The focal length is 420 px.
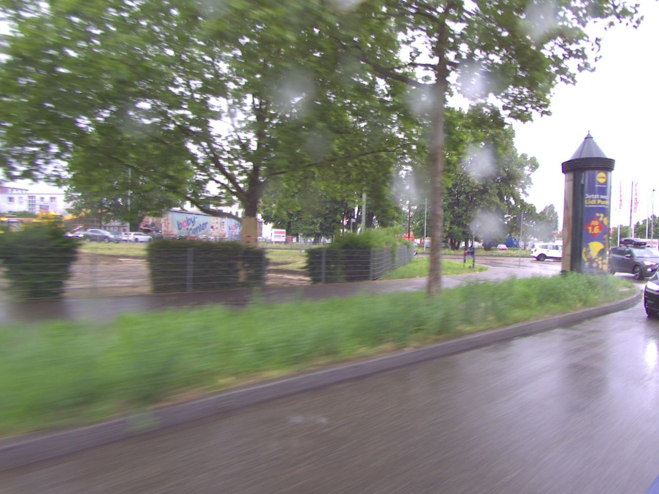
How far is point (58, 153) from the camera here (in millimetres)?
14359

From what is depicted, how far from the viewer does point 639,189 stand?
65.3 m

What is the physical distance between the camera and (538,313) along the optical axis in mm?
8206

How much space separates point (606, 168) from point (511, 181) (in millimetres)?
55828

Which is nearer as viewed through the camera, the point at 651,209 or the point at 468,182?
the point at 468,182

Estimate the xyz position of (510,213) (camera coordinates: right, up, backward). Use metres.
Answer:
(31.06, 5.53, -71.27)

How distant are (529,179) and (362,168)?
190 ft

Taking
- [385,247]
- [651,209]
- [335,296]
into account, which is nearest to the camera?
[335,296]

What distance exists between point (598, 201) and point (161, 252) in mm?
14283

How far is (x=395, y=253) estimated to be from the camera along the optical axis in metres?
22.6

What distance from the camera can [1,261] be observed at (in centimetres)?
1051

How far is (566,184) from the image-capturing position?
48.9ft

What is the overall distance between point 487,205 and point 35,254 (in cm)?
6001

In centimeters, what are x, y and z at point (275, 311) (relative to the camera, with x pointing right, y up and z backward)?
(-103, -120, -821)

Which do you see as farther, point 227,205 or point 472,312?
point 227,205

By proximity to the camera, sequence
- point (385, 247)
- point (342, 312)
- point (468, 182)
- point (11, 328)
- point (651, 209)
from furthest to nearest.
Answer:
point (651, 209)
point (468, 182)
point (385, 247)
point (342, 312)
point (11, 328)

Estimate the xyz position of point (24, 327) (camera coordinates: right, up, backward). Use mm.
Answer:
(-4820, -1232, -6951)

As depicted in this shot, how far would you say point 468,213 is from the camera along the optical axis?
209 feet

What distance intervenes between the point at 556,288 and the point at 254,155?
29.6 feet

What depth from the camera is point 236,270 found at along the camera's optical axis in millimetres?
14105

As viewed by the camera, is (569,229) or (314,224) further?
(314,224)

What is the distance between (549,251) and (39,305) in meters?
39.7

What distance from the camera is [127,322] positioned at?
23.2ft
